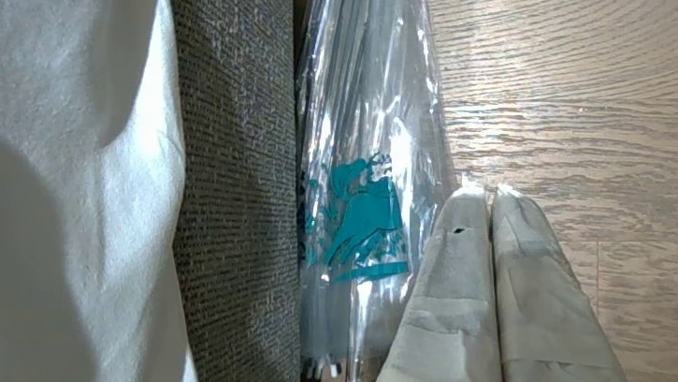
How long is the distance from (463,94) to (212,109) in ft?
1.029

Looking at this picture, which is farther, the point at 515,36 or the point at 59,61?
the point at 515,36

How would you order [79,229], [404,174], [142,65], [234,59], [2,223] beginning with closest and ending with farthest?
[2,223], [79,229], [142,65], [234,59], [404,174]

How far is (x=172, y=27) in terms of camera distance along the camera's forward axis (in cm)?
26.4

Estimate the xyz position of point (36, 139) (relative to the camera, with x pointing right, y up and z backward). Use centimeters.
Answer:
(-9.2, 1.5, -20.4)

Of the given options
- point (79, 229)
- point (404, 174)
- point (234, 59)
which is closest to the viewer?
point (79, 229)

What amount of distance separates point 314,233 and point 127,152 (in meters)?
0.275

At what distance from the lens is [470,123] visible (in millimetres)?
567

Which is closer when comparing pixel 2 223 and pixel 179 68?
pixel 2 223

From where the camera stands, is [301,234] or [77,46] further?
[301,234]

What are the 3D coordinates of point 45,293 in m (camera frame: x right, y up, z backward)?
(-0.091, -0.033, -0.205)

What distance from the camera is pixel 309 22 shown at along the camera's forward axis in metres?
0.571

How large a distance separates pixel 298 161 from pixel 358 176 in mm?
63

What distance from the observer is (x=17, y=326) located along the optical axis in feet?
0.640

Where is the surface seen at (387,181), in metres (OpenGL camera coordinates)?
(0.040, 0.007, -0.480)

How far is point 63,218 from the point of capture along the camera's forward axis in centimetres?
21.3

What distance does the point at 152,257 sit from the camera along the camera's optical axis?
0.798 ft

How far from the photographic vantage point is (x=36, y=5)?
20.3 cm

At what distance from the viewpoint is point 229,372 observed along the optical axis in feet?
1.088

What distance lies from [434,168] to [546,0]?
7.57 inches

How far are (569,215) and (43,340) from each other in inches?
18.16

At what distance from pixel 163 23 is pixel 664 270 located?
1.571ft

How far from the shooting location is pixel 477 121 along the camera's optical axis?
566 millimetres
